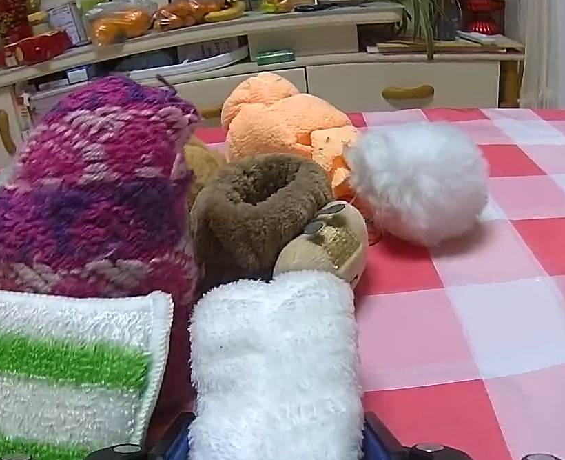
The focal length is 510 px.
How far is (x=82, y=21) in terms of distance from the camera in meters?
1.286

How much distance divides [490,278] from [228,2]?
3.796 ft

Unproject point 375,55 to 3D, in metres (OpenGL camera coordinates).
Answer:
(0.221, 0.422, -1.182)

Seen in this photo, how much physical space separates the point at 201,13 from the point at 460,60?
625 millimetres

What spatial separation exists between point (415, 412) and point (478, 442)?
0.075 ft

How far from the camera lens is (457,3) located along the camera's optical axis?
4.020 feet

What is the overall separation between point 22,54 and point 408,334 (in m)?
1.353

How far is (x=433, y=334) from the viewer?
18.3 cm

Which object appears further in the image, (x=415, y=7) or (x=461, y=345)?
(x=415, y=7)

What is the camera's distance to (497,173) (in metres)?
0.294

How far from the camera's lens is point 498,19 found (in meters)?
1.204

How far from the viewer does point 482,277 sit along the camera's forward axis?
20.9cm

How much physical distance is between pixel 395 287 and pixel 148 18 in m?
1.165

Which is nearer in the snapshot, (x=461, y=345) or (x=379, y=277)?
(x=461, y=345)

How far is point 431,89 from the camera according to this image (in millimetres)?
1198

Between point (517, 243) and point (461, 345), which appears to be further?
point (517, 243)

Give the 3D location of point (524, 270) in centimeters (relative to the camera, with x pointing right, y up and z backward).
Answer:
(10.7, -1.5, -21.0)

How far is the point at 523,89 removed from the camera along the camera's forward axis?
120.3cm

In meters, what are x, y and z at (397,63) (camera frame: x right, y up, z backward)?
(0.270, 0.400, -1.171)

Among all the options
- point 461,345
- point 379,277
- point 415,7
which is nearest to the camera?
point 461,345

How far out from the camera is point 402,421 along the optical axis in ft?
0.494

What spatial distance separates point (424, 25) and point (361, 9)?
0.519 ft

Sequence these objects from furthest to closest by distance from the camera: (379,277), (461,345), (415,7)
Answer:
(415,7) → (379,277) → (461,345)
